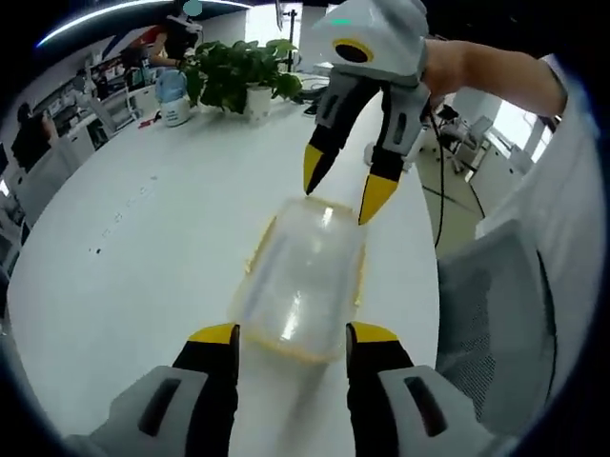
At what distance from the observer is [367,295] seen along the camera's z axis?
0.830 ft

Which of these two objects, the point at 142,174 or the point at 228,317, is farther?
the point at 142,174

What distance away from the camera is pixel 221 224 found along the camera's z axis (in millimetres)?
301

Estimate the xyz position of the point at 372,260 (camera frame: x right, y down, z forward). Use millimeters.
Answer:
(106, 44, 289)

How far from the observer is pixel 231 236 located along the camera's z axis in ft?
0.948

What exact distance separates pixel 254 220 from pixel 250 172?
12.7 cm

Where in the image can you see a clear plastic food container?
(299, 281)

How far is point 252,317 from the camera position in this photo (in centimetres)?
22.1

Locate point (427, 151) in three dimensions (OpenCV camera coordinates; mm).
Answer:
(1984, -1256, 2556)

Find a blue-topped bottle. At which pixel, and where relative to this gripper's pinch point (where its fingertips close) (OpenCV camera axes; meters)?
(173, 95), offset (-0.429, -0.509, 0.337)

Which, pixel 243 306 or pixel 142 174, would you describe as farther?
pixel 142 174

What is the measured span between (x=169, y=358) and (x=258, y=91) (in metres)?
0.625

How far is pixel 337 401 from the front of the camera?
0.541 ft

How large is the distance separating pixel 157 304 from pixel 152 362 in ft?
0.271

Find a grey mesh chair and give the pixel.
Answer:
[496,314]

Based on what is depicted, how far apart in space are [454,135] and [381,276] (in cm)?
350.2

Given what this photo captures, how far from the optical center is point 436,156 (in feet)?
8.230

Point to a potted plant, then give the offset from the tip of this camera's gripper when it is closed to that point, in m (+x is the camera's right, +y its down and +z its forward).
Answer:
(243,76), offset (-0.156, -0.474, 0.291)

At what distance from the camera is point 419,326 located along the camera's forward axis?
0.227 m

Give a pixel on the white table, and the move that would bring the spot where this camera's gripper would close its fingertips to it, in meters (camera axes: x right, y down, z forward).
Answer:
(143, 238), offset (-0.266, -0.038, 0.141)

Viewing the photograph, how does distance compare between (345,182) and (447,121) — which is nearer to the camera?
(345,182)

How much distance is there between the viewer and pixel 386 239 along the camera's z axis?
1.041 ft
